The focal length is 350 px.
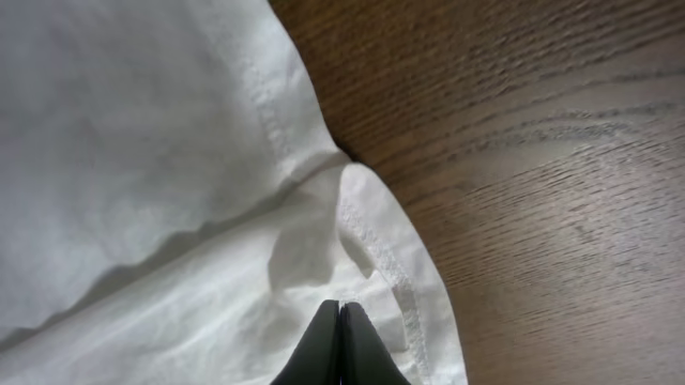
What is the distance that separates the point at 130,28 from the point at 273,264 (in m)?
0.092

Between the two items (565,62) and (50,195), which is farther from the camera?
(50,195)

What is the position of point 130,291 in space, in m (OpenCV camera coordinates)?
(-0.090, 0.043, 0.148)

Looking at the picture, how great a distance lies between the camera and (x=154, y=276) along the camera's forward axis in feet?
0.473

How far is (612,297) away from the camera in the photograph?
13.5 cm

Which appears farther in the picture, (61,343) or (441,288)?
(61,343)

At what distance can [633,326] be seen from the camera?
0.463 ft

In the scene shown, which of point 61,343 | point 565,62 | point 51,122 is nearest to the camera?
point 565,62

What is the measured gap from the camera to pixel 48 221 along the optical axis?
0.454ft

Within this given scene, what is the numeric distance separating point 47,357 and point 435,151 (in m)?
0.206

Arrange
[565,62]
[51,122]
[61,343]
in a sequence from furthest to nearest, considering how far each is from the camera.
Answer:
[61,343]
[51,122]
[565,62]

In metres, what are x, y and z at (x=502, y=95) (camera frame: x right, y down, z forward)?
(0.049, -0.029, 0.103)

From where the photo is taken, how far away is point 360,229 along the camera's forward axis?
127 mm

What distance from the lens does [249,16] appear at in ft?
0.324

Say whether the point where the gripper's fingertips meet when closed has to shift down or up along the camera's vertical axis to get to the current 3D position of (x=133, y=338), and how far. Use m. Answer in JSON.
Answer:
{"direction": "down", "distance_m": 0.034}

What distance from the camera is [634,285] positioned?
13.2 centimetres

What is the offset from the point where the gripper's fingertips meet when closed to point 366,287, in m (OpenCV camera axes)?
(0.011, 0.003, 0.044)

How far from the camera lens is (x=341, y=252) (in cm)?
13.1

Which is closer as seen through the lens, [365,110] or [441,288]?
[365,110]

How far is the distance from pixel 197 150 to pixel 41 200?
7.1cm

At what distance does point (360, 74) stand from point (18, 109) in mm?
116

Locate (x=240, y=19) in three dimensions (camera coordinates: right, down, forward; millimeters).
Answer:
(-29, -49, 99)

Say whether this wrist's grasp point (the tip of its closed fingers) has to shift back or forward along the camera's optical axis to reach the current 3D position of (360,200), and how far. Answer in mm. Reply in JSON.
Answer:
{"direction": "forward", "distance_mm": 28}

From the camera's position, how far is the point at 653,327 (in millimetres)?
140

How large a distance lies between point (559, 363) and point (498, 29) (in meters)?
0.146

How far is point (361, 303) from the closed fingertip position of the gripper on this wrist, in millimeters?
50

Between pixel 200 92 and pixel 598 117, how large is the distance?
0.405ft
